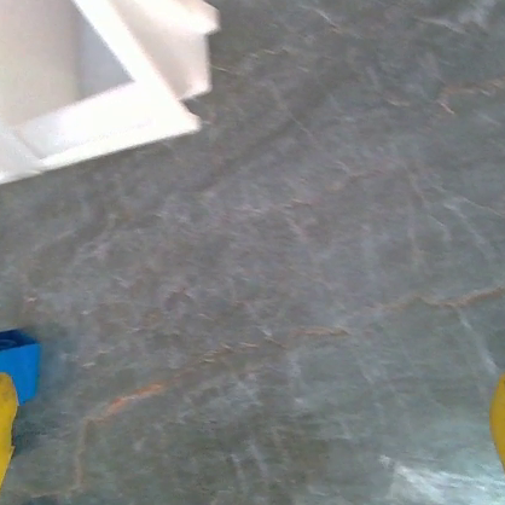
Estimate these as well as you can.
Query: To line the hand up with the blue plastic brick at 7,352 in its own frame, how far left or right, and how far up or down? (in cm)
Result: 15.5 left, 13.3 down
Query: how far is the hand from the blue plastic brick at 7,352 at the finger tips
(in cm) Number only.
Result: 26.0
